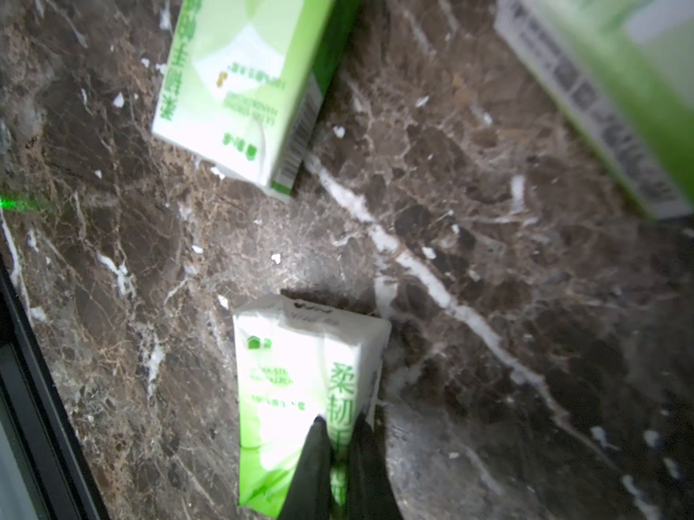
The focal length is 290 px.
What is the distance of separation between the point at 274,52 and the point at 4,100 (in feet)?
0.653

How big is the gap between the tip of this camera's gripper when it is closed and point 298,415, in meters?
0.014

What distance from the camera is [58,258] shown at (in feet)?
0.531

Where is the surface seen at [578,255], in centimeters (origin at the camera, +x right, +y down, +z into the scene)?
(7.3, -0.1, 9.6)

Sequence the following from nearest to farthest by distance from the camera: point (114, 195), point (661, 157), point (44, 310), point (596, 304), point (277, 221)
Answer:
point (661, 157) < point (596, 304) < point (277, 221) < point (114, 195) < point (44, 310)

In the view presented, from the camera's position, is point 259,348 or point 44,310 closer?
point 259,348

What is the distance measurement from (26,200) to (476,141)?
0.798ft

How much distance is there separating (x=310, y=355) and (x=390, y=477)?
64 mm

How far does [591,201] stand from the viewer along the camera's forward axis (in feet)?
0.309

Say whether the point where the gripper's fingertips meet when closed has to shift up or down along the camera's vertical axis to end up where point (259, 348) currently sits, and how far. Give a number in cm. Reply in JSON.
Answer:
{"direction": "up", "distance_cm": 2.3}

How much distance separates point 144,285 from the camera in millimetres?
145

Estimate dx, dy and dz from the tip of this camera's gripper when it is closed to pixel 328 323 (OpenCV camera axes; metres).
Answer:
(-0.003, -0.033, 0.004)

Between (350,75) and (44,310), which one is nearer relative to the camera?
(350,75)

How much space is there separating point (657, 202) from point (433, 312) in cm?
6.5

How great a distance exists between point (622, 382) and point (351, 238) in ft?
0.320

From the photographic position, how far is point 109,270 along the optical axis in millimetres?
151

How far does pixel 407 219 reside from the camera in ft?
0.358

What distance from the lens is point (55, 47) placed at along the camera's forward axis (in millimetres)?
153

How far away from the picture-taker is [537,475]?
0.102 metres

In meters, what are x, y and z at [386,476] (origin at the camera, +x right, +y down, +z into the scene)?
(0.009, 0.048, 0.068)

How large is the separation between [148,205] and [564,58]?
16.9 centimetres

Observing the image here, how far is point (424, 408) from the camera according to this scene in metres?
0.111

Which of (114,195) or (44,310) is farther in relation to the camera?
(44,310)

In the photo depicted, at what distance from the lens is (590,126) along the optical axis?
0.086 metres

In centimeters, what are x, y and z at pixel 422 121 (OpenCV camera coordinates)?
(2.6, -4.6, 10.6)

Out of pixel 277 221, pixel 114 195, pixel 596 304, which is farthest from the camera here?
pixel 114 195

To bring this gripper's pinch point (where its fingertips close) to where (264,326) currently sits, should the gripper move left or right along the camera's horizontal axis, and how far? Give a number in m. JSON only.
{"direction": "left", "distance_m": 0.026}
